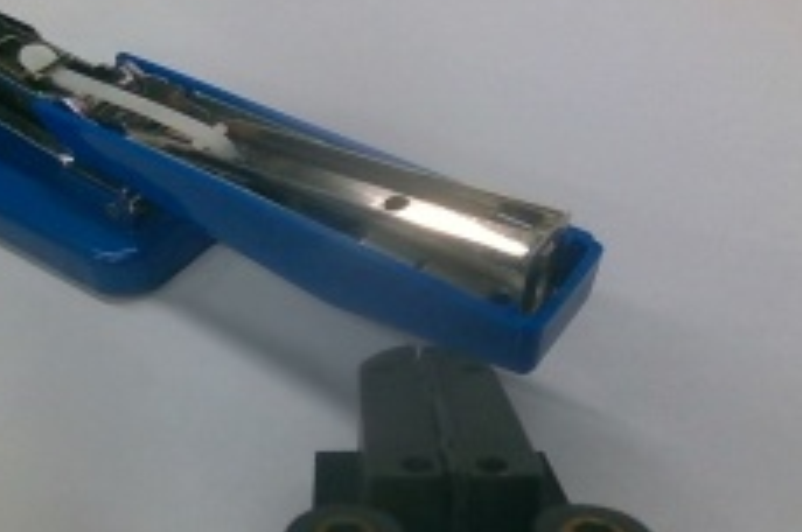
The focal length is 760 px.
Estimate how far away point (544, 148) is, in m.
0.193
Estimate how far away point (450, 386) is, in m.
0.095
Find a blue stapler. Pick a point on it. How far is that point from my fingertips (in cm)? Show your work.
Where the fingertips would meet: pixel (412, 421), depth ~ 11.2 cm
Blue stapler: pixel (110, 162), depth ~ 15.2 cm
Forward = object depth - fingertip depth = 15.2 - 11.2 = 4.0 cm
Right of the fingertips ~ -5.7 cm
Down from the fingertips ~ -4.9 cm
Total distance = sqrt(forward**2 + right**2 + down**2) = sqrt(4.0**2 + (-5.7)**2 + (-4.9)**2) = 8.5 cm
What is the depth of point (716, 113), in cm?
20.1
